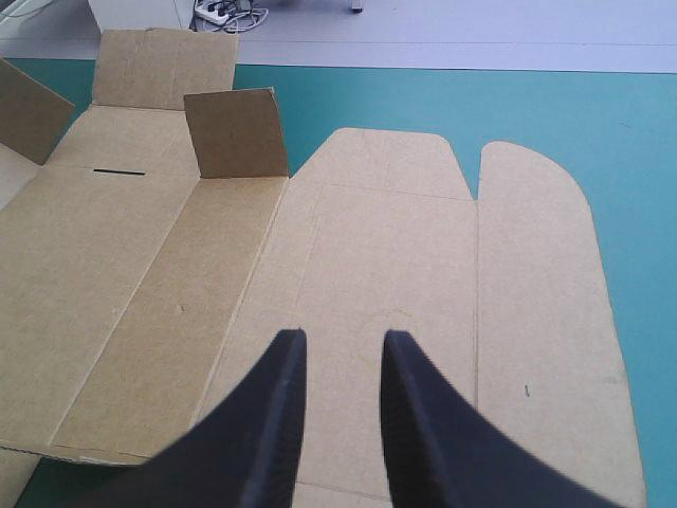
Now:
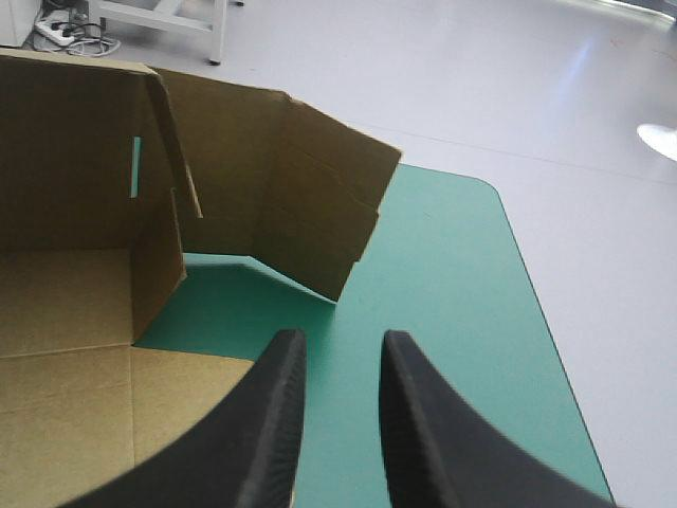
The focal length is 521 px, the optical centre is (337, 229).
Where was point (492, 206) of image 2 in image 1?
out of view
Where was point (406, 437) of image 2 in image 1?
on the gripper
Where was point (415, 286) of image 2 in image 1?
[619, 205]
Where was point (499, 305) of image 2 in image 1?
out of view
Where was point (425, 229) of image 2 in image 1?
[624, 140]
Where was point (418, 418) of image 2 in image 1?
on the gripper
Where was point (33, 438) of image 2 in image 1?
hidden
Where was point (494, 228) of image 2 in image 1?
out of view
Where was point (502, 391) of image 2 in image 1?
out of view
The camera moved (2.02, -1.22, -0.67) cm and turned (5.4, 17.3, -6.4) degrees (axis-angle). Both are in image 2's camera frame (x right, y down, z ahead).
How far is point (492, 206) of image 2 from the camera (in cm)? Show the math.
Same point in image 1: out of view, so can't triangulate
Depth ~ 68.7 cm
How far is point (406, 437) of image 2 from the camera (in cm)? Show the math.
Same point in image 1: it moves with the camera, so can't triangulate
Depth ~ 8.9 cm
